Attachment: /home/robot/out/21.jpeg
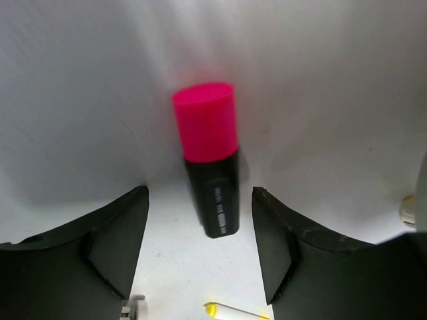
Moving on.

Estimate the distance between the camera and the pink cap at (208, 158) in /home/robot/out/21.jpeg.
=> Looks like 12.1 centimeters.
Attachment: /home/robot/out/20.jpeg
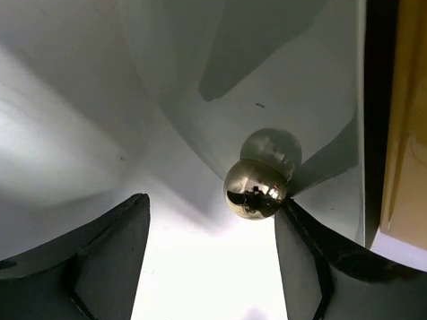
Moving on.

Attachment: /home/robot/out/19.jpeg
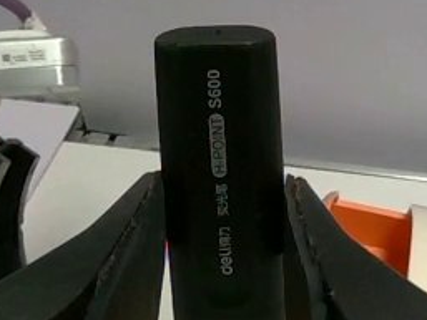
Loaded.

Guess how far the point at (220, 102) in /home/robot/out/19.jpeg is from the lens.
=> Close to 12.9 centimeters.
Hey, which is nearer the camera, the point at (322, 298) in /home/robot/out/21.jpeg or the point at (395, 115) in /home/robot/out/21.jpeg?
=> Should be the point at (322, 298) in /home/robot/out/21.jpeg.
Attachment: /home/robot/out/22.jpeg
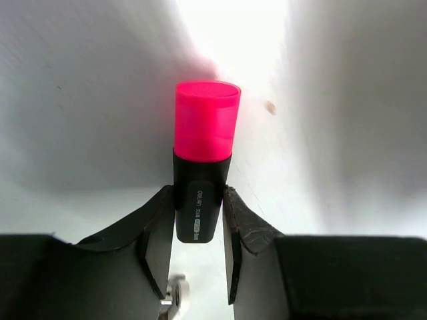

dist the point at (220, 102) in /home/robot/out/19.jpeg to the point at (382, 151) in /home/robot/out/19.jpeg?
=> I get 55.5 centimeters.
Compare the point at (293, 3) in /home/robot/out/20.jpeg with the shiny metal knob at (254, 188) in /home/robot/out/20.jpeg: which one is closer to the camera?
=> It looks like the point at (293, 3) in /home/robot/out/20.jpeg is nearer.
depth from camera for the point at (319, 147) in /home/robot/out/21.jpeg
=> Approximately 15.2 centimeters.
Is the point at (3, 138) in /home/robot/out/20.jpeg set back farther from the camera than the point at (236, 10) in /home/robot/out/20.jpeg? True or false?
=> True
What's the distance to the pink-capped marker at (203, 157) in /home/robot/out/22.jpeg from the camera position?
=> It's roughly 11.7 centimeters from the lens.
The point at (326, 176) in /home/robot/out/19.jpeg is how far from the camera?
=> Close to 62.9 centimeters.
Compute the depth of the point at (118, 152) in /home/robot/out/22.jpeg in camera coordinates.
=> It's 13.8 centimeters away.
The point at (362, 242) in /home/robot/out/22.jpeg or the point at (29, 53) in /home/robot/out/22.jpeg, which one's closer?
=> The point at (362, 242) in /home/robot/out/22.jpeg is nearer the lens.
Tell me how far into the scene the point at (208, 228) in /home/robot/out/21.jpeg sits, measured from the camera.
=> Roughly 16.7 centimeters.
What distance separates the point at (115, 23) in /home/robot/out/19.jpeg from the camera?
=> About 62.4 centimeters from the camera.
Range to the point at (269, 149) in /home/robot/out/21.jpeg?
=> The depth is 14.6 centimeters.
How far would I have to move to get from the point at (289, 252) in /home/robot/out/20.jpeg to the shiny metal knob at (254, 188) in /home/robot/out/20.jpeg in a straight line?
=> About 2.4 centimeters.
